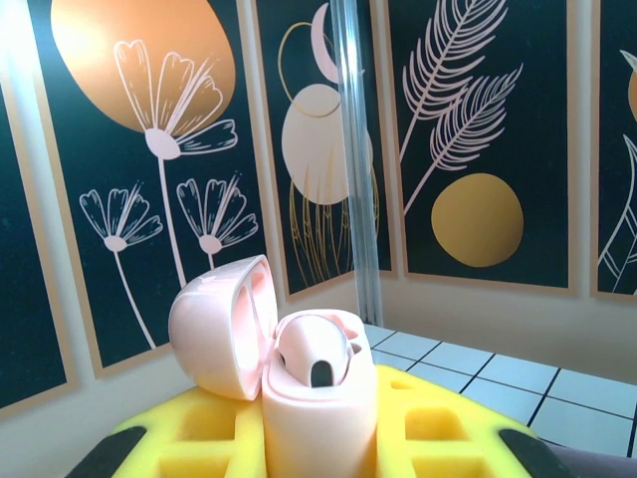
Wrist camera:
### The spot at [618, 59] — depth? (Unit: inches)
22.2

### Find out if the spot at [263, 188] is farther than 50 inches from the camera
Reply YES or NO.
NO

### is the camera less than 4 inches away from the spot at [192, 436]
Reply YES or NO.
YES

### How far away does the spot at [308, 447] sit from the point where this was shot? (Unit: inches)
2.4

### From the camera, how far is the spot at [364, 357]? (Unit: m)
0.073

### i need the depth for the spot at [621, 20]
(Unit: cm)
55.3

